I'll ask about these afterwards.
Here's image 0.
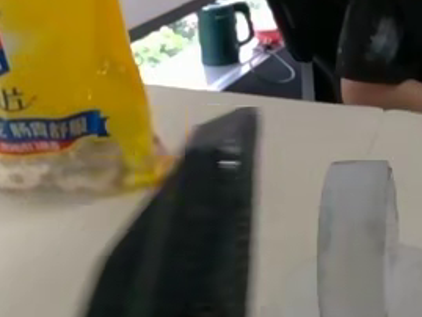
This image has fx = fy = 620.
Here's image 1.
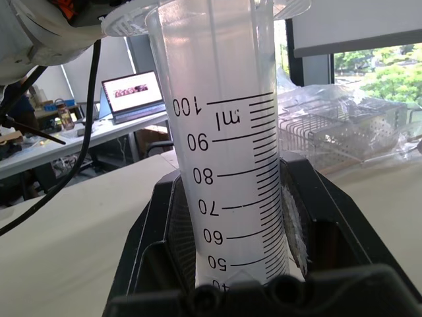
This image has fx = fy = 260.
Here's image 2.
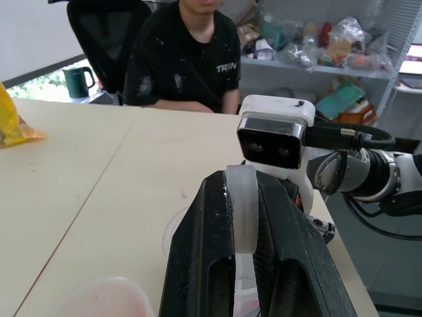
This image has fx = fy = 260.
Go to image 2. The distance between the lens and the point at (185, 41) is eighty-six centimetres.
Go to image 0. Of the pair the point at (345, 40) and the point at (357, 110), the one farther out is the point at (345, 40).
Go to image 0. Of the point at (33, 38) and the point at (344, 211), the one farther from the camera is the point at (33, 38).
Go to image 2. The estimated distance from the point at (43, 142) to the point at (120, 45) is sixty-one centimetres.
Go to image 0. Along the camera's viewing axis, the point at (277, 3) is one hundred one centimetres out.
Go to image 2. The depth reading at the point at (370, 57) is one hundred thirty-seven centimetres.
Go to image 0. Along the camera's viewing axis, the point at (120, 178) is fifty-nine centimetres out.
